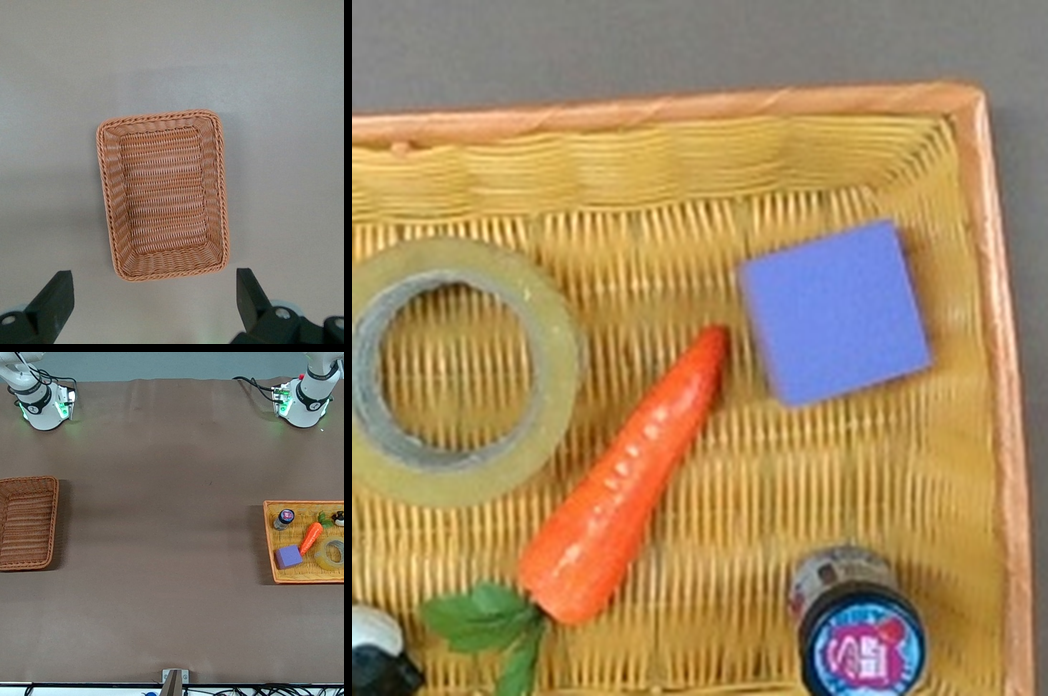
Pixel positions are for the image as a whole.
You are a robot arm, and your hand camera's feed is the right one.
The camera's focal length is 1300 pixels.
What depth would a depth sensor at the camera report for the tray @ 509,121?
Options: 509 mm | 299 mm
509 mm

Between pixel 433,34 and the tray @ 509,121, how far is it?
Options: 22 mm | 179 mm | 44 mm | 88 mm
88 mm

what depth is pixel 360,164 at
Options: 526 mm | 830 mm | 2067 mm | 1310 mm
526 mm

